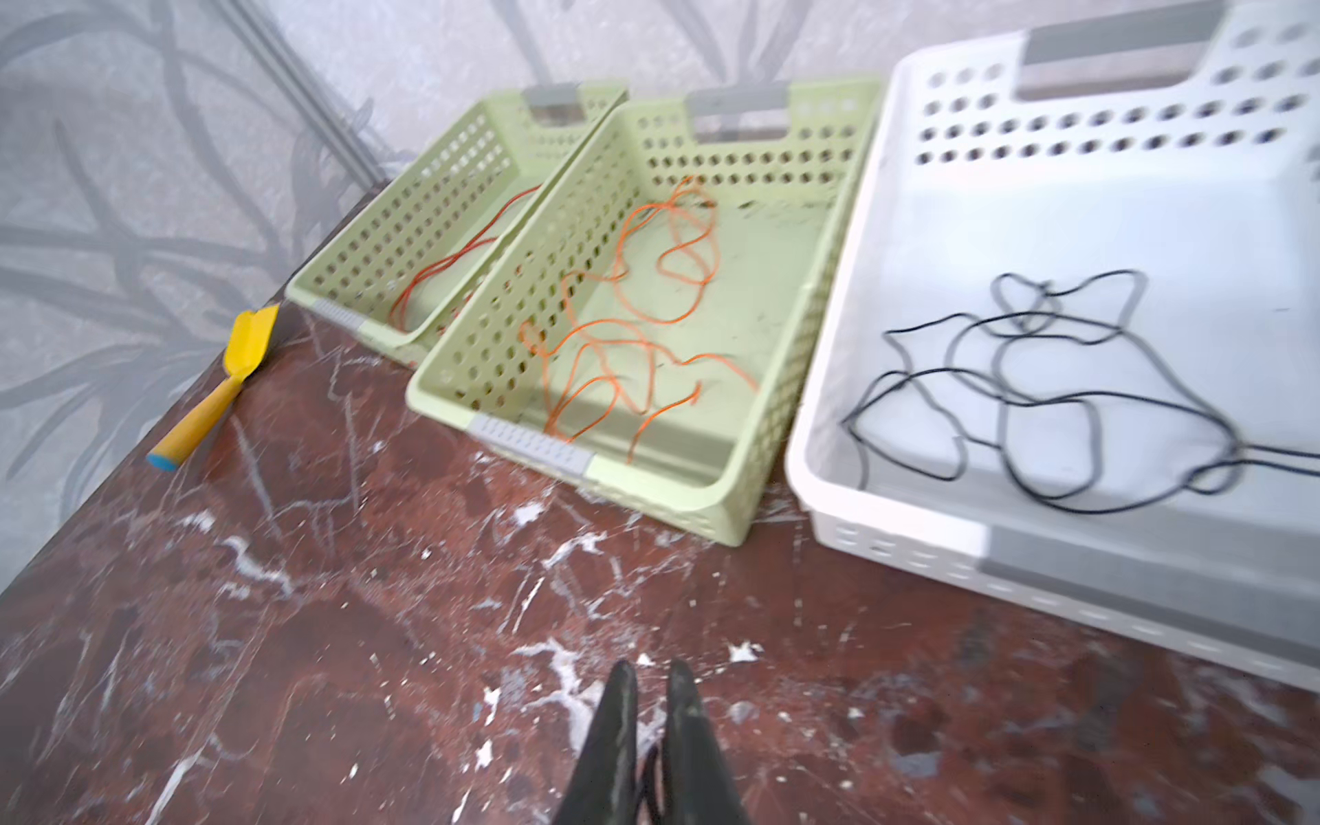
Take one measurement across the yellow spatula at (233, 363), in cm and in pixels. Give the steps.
Physical size: about 20.0 cm
Opposite edges: (164, 469), (271, 306)
Apparent size = sqrt((271 - 164)^2 + (469 - 306)^2) = 195 px
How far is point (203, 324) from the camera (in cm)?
61.5
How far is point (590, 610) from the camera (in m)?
0.262
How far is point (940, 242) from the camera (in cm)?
30.8
